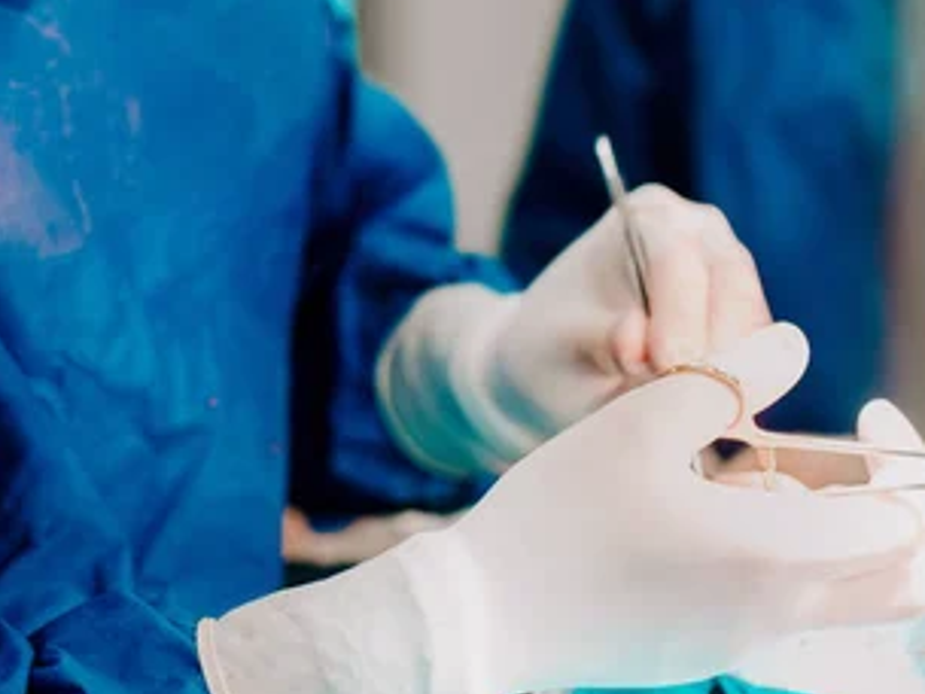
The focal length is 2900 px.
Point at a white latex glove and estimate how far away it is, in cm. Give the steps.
Position in the image: (564, 336)
Endpoints: (387, 424), (746, 251)
Apparent size = sqrt((746 - 387)^2 + (424 - 251)^2) = 399 px
True size ≈ 12.7 cm
Distance = focal length * true size / apparent size = 2900 * 12.7 / 399 = 92.3 cm
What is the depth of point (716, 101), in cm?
107.8
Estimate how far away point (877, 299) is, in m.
1.030
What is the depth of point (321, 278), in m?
1.039
